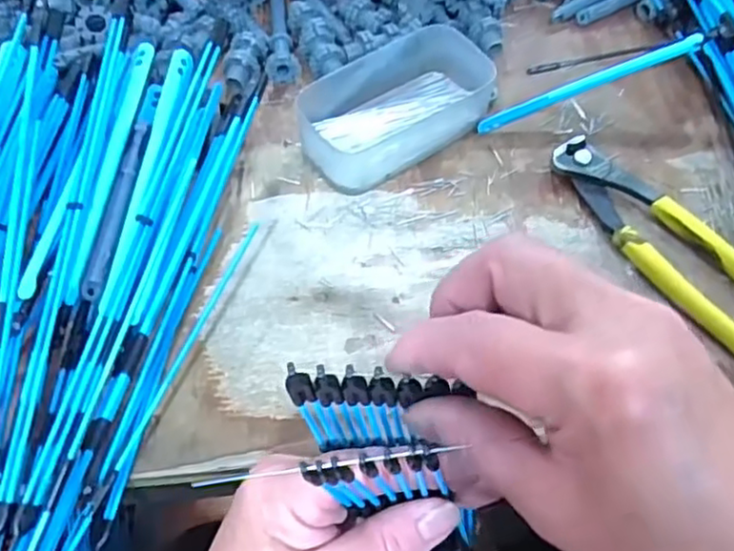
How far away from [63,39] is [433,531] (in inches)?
14.24

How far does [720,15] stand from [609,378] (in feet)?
1.192

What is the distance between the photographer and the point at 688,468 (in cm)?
15.2

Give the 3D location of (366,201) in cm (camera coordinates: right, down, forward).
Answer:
(0.0, -4.4, 39.6)

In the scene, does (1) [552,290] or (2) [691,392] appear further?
(1) [552,290]

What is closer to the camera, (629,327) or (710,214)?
(629,327)

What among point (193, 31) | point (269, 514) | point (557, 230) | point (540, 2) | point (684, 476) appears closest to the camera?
point (684, 476)

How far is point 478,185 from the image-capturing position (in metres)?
0.403

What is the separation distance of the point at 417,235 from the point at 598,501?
0.238 meters

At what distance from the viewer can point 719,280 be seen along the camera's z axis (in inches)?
14.49

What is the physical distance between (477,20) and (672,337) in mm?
350

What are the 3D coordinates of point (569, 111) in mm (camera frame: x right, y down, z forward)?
(133, -108, 439)

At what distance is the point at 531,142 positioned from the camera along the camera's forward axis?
0.421m

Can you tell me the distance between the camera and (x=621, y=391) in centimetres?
15.2

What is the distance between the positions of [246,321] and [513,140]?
0.202m

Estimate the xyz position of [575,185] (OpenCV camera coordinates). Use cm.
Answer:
(12.3, -5.3, 39.5)

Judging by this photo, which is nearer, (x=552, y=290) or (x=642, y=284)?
(x=552, y=290)

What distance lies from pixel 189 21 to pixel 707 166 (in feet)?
1.141

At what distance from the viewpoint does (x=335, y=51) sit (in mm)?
433

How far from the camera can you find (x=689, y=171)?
41.0 centimetres

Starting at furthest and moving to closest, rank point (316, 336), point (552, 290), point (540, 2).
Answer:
point (540, 2), point (316, 336), point (552, 290)

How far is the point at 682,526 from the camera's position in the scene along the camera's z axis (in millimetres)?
152

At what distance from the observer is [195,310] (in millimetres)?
354
